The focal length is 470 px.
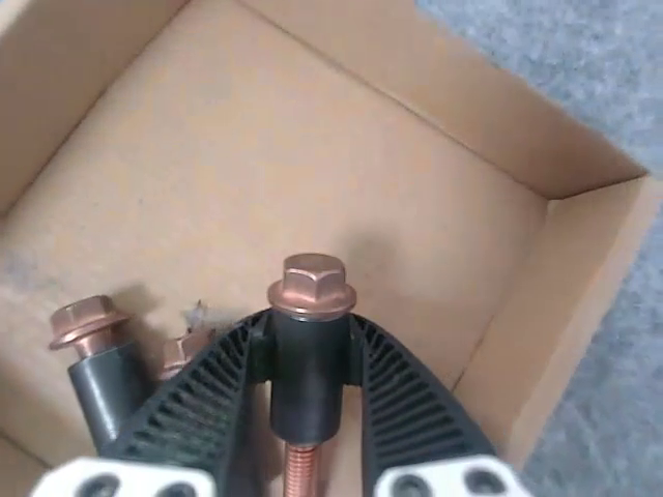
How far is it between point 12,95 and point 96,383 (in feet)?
0.31

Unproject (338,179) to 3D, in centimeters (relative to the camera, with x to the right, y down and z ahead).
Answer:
(-0.1, -2.8, 19.0)

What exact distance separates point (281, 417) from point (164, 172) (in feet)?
0.36

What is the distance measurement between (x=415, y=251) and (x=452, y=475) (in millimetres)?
121

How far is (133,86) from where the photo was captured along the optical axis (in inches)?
7.31

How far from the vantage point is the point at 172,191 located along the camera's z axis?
0.18 meters

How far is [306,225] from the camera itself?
0.19m

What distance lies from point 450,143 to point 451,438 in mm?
142

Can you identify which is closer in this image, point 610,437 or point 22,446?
point 22,446

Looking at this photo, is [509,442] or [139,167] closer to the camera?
[509,442]

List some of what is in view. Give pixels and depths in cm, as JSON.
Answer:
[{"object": "sleeved bolt", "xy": [312, 295], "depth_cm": 11.1}]

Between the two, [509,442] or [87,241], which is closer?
[509,442]

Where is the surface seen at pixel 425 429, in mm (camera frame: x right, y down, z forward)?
(15, 33, 85)

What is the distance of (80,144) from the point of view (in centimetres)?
18.0

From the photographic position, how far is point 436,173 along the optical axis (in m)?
0.20

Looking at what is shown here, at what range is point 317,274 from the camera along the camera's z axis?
0.359 feet

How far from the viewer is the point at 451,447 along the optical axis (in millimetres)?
81

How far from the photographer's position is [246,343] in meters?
0.11
